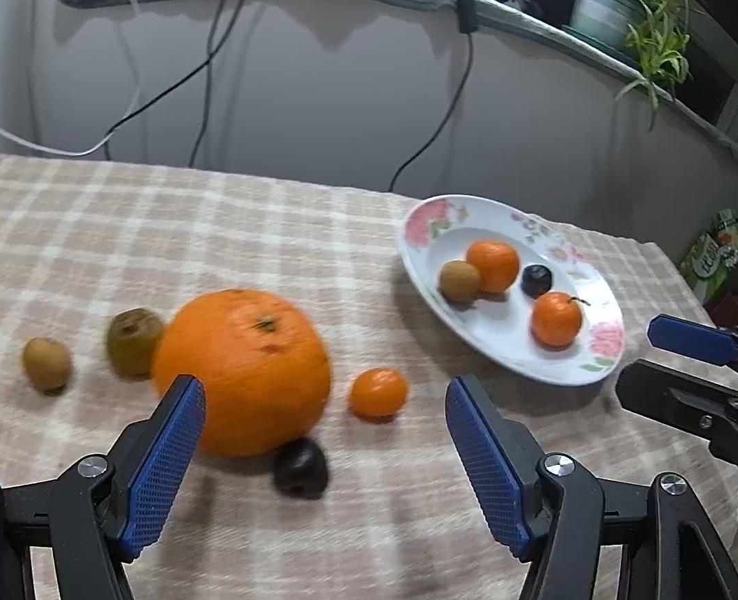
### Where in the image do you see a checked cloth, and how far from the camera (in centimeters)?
x=127, y=240, 24 centimeters

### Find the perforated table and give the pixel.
No perforated table in this image.

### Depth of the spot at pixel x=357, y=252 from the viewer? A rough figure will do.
30 centimeters.

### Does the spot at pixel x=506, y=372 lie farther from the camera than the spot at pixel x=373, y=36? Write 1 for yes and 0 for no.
0

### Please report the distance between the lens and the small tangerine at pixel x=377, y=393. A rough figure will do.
20 centimeters.

